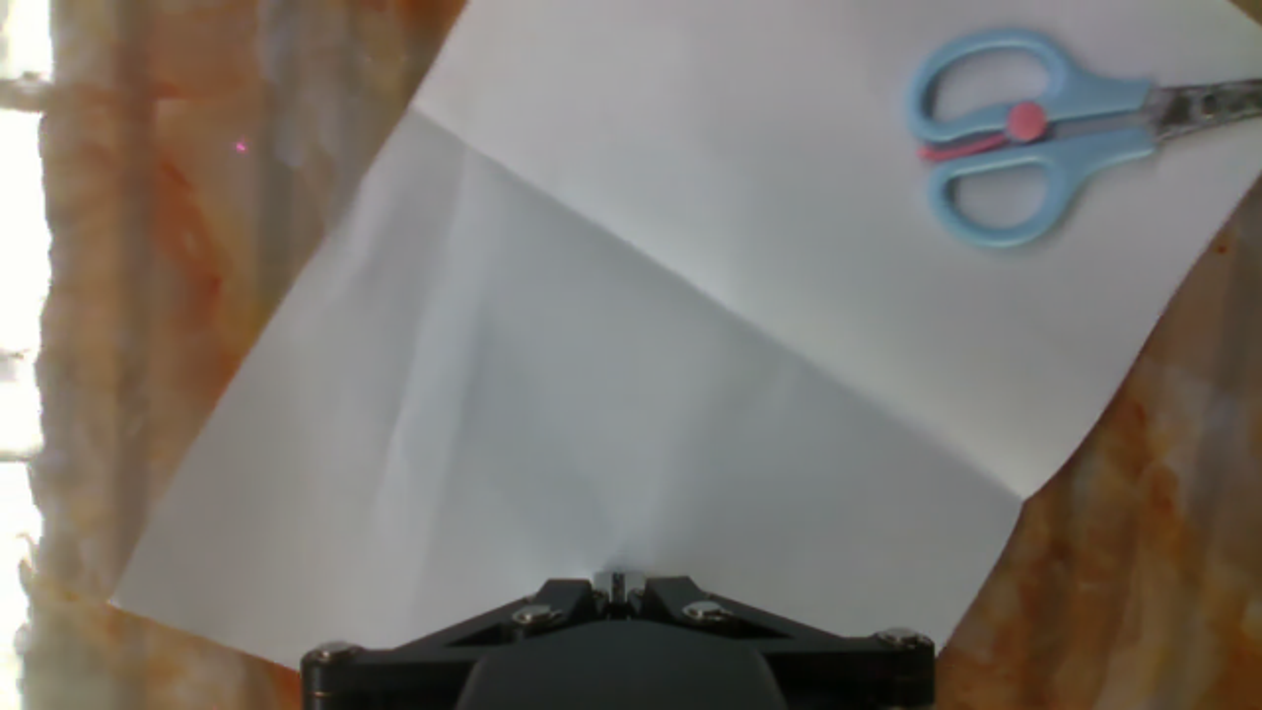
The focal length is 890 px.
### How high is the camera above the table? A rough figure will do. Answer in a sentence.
The lens's height over the table is 10 inches.

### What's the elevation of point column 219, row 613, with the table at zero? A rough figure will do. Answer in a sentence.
Relative to the table, the height of point column 219, row 613 is 0 inches.

